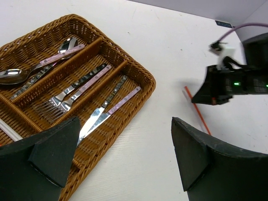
**Quick one: depth of the wicker tray at (144, 81)?**
The depth is 43.9 centimeters.

**Tell me the sideways distance I'd have to cover to line up with the wicker tray at (144, 81).**
Best guess: 4.0 centimeters to the right.

